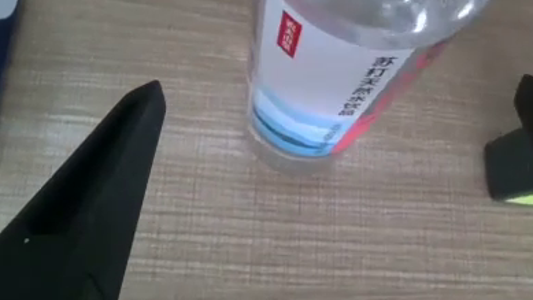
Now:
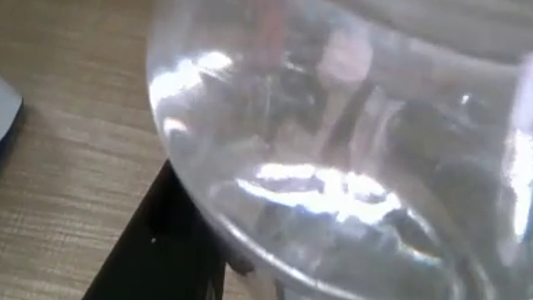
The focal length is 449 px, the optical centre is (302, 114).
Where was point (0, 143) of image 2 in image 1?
[12, 15]
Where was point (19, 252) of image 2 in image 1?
[44, 97]
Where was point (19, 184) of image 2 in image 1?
[33, 49]
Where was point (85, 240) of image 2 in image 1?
[94, 84]
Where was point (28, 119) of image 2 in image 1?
[28, 1]
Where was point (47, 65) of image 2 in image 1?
out of view
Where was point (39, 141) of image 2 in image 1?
[41, 17]
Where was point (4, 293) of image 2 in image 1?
[40, 125]
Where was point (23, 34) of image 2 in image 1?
out of view
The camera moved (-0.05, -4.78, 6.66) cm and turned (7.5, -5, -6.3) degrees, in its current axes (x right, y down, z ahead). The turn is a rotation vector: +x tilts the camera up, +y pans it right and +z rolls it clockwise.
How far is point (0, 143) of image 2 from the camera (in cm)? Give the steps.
Match in image 1: (12, 15)
Lens distortion: small
With the camera's turn undone = (12, 15) rotated by (-7.5, 5, 6.3) degrees = (79, 52)
Shift in y = 52 − 143 = -91 px
Pixels from centre = 52 − 114 = -62 px
Depth = (focal length × move down − pixels from centre × move ahead) ÷ shift = (449 × (-4.78) − (-62) × 6.66) ÷ (-91) = (-2146.22 − (-412.92)) ÷ (-91) = -1733.3 ÷ (-91) = 19.0 cm
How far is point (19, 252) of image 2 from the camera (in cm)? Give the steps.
Match in image 1: (44, 97)
Lens distortion: small
With the camera's turn undone = (44, 97) rotated by (-7.5, 5, 6.3) degrees = (94, 130)
Shift in y = 130 − 252 = -122 px
Pixels from centre = 130 − 114 = 16 px
Depth = (focal length × move down − pixels from centre × move ahead) ÷ shift = (449 × (-4.78) − 16 × 6.66) ÷ (-122) = (-2146.22 − 106.56) ÷ (-122) = -2252.78 ÷ (-122) = 18.5 cm
